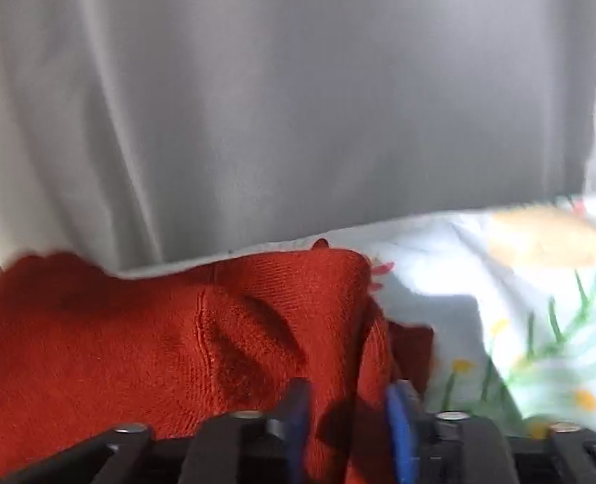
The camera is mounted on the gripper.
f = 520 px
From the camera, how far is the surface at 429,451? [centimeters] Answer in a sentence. The z-distance from the camera to the surface at 429,451 is 8.8 cm.
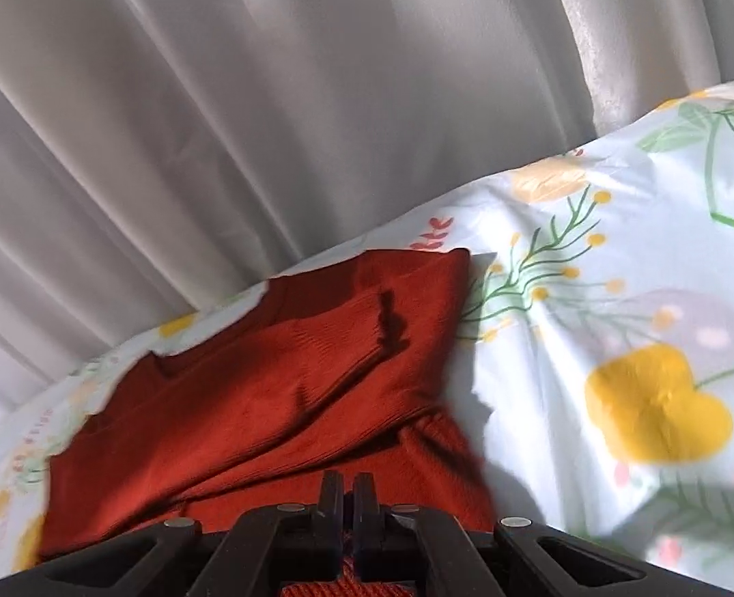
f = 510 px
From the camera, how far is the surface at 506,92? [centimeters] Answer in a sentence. The z-distance from the camera to the surface at 506,92 is 41.8 cm.
